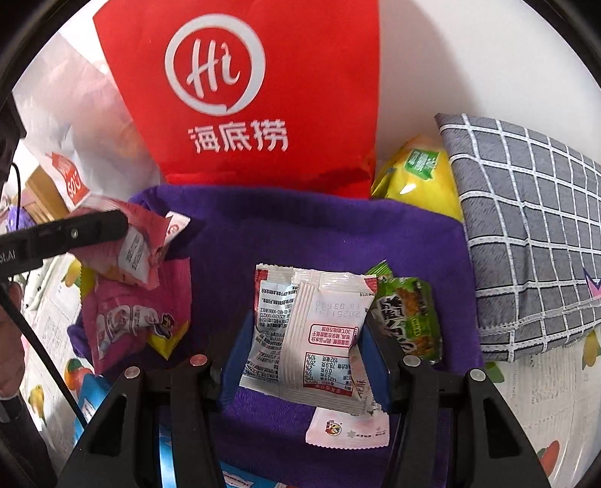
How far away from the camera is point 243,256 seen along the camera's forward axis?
207mm

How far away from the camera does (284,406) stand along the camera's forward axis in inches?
5.05

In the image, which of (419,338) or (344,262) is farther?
(344,262)

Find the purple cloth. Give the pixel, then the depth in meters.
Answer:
(320, 232), 0.209 meters

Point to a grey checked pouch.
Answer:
(529, 232)

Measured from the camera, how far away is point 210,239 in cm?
22.3

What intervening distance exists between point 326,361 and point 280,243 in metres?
0.132

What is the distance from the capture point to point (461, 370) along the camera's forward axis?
100 millimetres

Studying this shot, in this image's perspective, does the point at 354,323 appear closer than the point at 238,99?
Yes

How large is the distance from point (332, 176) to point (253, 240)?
92 mm

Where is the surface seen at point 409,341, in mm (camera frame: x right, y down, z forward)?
(65, 57, 119)

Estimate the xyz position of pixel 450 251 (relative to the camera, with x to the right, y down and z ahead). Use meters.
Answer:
(0.116, 0.004, 0.155)

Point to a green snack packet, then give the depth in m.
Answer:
[411, 316], 0.114 m

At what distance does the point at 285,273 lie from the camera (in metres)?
0.122

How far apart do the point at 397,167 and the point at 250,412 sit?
23.0 cm

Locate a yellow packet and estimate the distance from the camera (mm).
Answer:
[418, 175], 183 mm

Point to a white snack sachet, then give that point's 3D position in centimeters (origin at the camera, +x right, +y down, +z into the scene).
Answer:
[308, 335], at (0.4, 4.1, 10.0)

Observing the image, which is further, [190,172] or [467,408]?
[190,172]

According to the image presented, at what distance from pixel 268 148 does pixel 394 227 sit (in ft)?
0.397

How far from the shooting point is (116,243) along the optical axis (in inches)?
4.55

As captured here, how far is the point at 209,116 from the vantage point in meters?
0.157

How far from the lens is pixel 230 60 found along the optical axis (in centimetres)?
11.4
